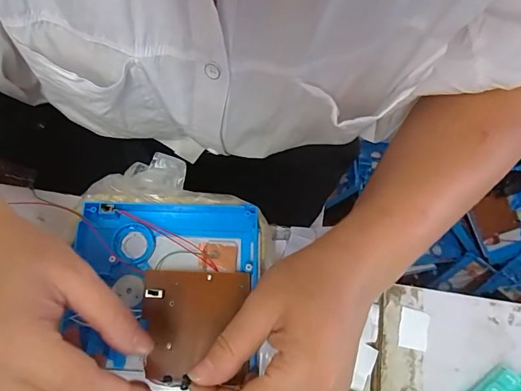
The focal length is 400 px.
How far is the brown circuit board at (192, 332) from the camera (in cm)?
27.3
